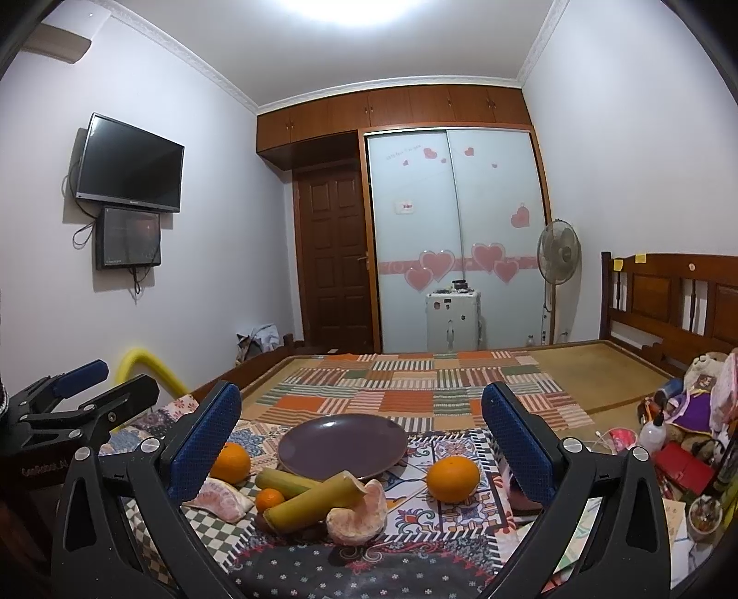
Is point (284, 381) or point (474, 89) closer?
point (284, 381)

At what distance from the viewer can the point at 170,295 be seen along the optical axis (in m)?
1.407

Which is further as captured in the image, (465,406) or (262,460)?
(465,406)

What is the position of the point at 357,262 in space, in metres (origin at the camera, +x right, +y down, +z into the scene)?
(-0.025, -0.447, 2.917)

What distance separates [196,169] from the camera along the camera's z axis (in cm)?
156.2

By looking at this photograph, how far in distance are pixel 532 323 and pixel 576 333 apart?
0.438m

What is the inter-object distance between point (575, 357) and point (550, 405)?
557 millimetres

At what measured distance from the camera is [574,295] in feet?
5.409

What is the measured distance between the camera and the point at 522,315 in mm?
2063

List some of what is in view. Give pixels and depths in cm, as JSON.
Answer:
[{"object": "fan", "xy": [558, 251], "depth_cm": 148.7}, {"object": "empty purple plate", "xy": [342, 443], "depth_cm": 41.5}, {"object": "small tangerine", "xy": [270, 499], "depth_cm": 25.5}, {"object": "peeled pomelo segment", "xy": [222, 499], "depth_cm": 26.0}]

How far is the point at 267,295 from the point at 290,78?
6.666ft

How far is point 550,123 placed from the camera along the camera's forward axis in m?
1.504

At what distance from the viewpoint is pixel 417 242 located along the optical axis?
2.209 m

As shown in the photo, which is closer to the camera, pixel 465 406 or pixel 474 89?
pixel 465 406

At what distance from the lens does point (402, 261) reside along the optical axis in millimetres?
2256

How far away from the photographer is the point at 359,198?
283.0 centimetres

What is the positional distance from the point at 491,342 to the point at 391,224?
1.256 metres

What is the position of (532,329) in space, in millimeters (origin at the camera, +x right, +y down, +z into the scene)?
(1431, 197, 2050)
